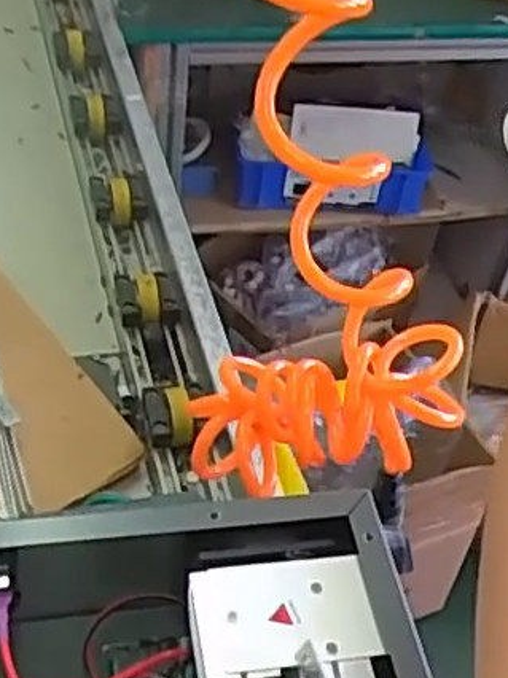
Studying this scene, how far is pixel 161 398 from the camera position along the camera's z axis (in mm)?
777

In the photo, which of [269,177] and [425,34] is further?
[269,177]

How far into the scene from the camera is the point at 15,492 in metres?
0.731

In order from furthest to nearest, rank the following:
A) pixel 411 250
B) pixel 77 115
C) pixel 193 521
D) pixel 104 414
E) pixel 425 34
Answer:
pixel 411 250, pixel 425 34, pixel 77 115, pixel 104 414, pixel 193 521

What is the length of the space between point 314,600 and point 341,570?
0.87 inches

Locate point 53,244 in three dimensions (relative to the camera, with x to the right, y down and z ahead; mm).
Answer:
(-212, -99, 1024)

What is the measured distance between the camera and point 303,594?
0.429 m

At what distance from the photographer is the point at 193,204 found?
143.2cm

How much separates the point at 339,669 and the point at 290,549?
0.063 m

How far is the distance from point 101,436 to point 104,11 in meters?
0.613

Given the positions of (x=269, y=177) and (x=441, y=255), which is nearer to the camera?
(x=269, y=177)

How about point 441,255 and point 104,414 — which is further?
point 441,255

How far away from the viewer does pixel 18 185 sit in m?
1.087

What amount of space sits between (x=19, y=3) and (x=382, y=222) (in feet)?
2.033

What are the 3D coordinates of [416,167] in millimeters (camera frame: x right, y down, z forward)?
(253, -265, 1510)

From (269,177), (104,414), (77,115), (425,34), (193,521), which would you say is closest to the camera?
(193,521)

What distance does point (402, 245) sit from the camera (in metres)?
1.634

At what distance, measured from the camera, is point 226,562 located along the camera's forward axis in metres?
0.441

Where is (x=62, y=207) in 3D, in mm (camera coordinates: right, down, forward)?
(-205, -140, 1042)

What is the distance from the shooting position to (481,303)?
161.9 centimetres

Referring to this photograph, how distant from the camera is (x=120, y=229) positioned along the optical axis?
0.972m

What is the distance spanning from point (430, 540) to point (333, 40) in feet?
2.164

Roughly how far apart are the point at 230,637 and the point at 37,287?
66.4 centimetres
